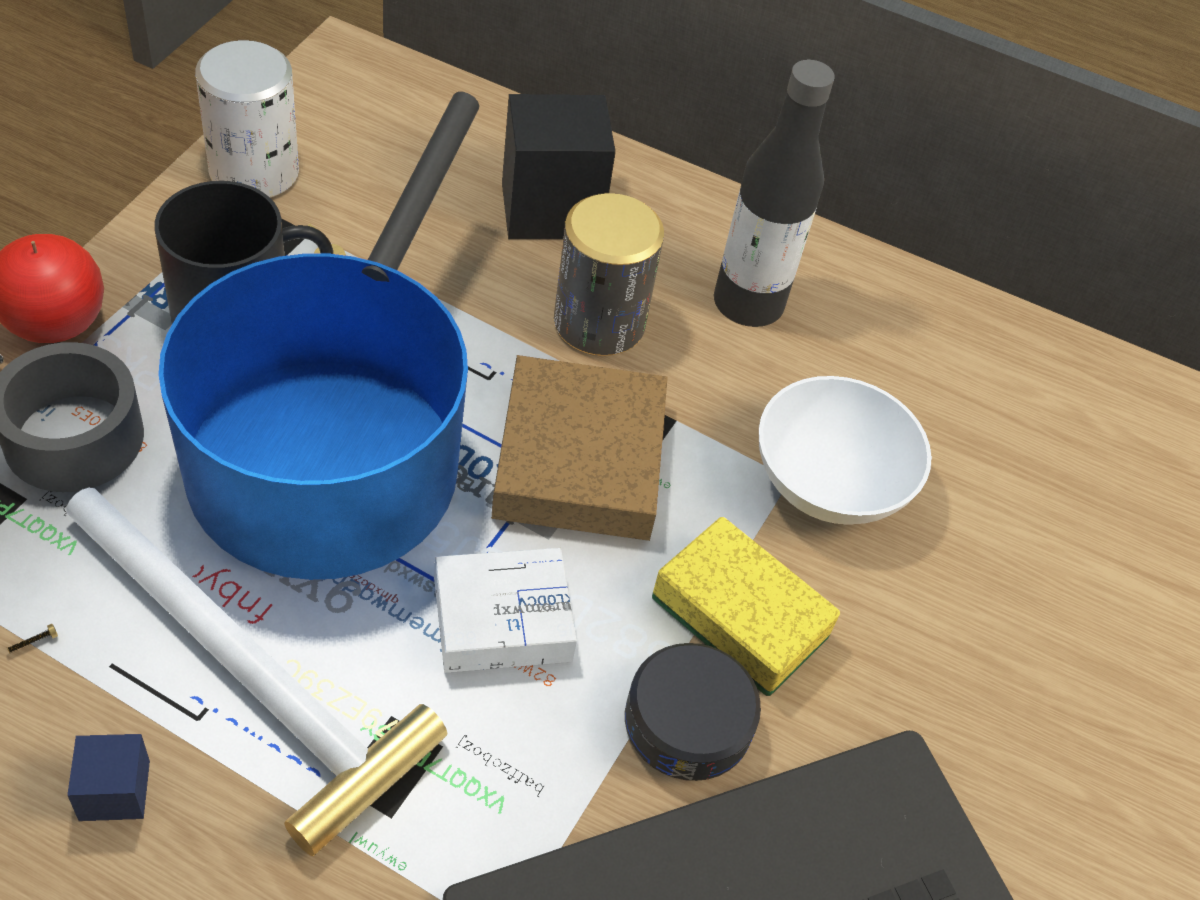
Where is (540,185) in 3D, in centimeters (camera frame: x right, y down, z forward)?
(-4.8, -21.2, 115.5)

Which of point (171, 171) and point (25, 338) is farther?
point (171, 171)

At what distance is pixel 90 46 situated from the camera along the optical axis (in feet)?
8.109

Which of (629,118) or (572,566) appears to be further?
(629,118)

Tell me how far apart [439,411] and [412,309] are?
0.086 m

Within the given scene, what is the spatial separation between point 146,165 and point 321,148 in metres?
1.193

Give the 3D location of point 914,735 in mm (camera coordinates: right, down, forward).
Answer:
(207, 188, 946)

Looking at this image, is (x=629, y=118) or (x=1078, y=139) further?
(x=629, y=118)

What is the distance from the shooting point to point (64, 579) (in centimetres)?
95.9

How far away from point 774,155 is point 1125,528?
38.7 centimetres

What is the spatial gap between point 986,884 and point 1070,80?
26.22 inches

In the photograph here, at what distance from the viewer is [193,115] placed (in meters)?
2.396

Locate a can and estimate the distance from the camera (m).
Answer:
(248, 115), 1.119 m

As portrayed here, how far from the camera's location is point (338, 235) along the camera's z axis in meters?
1.181

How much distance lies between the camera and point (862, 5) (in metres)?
1.227

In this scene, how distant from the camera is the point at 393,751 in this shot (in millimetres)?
883

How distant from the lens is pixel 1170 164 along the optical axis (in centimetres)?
120.4

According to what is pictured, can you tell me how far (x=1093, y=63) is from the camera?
2.769 metres
